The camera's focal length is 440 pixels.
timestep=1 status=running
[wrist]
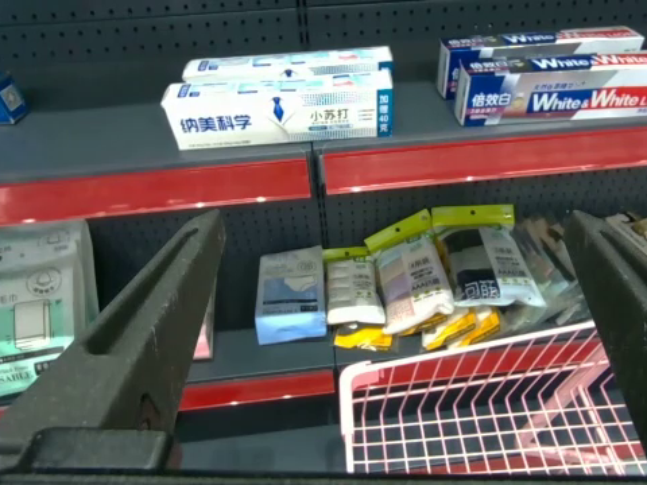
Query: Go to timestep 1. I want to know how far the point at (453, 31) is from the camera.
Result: 64.5 centimeters
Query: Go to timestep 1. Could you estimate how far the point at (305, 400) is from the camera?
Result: 108.0 centimeters
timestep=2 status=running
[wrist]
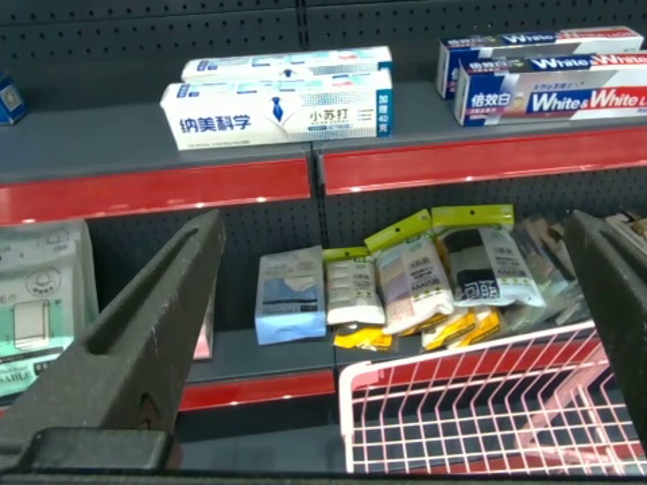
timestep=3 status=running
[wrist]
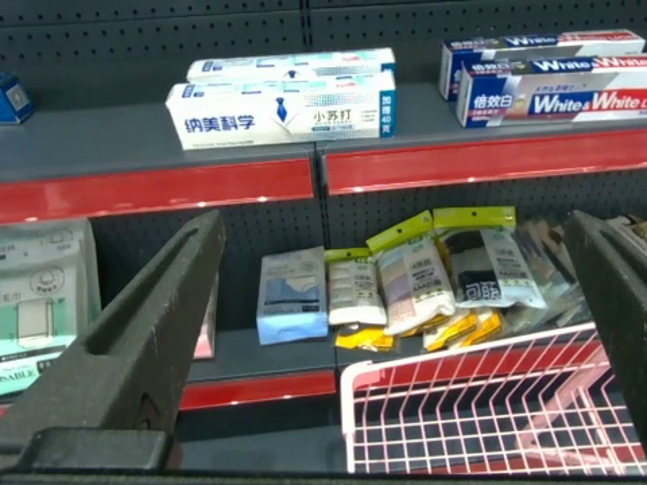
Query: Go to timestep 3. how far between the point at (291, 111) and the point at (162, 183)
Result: 14.3 centimeters
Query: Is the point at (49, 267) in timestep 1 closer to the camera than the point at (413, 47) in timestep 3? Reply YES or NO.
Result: NO
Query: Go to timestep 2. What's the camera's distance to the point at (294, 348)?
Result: 76.6 centimeters
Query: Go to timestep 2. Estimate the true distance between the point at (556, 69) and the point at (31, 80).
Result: 65.4 centimeters
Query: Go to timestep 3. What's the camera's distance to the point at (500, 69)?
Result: 42.9 centimeters
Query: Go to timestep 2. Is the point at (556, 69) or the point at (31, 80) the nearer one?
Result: The point at (556, 69)
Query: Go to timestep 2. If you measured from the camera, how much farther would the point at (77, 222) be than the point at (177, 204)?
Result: 39.3 centimeters
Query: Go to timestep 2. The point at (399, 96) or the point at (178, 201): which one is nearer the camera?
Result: The point at (178, 201)
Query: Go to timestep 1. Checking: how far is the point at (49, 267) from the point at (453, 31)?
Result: 75.8 centimeters
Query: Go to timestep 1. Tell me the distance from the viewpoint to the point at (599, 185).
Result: 86.4 centimeters
